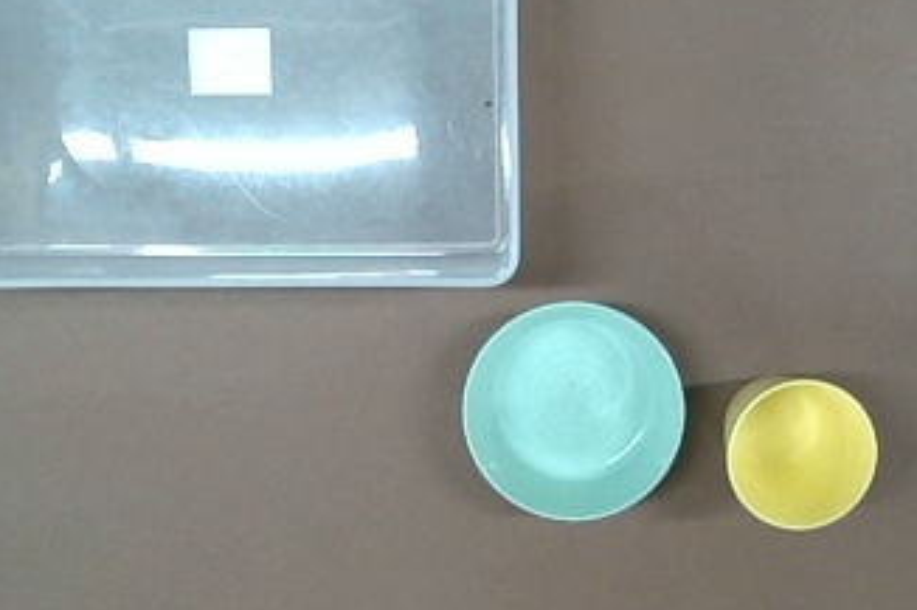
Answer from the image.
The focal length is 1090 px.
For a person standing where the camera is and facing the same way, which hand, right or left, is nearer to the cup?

right

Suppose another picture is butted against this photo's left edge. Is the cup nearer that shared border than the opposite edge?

no

